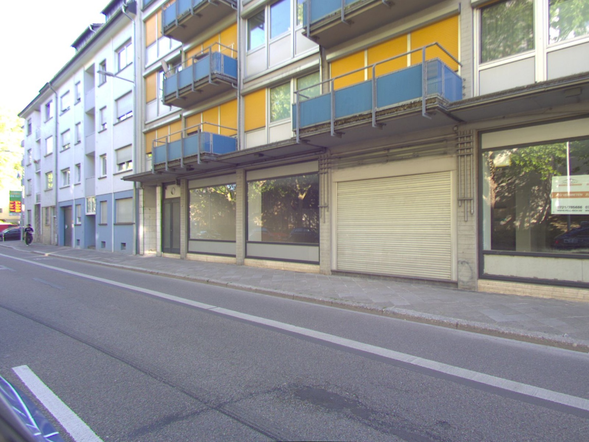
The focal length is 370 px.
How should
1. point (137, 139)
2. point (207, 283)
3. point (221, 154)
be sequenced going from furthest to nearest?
point (137, 139) > point (221, 154) > point (207, 283)

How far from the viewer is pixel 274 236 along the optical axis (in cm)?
1961

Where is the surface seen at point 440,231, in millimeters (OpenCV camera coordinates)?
(3350, 227, 8233)

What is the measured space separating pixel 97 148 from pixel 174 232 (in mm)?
10916

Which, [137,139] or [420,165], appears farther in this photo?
[137,139]

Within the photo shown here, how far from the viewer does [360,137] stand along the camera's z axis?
923cm

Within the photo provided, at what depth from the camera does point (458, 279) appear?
26.1 ft

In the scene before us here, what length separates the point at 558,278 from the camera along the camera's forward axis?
263 inches

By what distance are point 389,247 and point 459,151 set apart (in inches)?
109

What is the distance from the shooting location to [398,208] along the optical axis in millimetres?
9015

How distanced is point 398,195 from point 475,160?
6.52ft

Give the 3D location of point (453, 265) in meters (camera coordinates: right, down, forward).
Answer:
(3.55, 0.97, 8.03)

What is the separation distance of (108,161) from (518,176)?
69.4 ft

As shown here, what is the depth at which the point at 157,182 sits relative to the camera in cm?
1777

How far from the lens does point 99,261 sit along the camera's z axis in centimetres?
1763

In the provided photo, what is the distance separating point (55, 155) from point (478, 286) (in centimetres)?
3290

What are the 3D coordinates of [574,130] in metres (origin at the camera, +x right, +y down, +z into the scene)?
(5.16, -1.63, 6.52)

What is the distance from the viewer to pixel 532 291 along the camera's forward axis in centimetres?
691

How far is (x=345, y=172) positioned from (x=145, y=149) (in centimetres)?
1284

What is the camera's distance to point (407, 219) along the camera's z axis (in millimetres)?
8813

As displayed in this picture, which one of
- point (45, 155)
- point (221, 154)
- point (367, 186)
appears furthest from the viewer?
point (45, 155)

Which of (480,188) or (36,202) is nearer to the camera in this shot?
(480,188)

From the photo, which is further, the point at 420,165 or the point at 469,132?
the point at 420,165
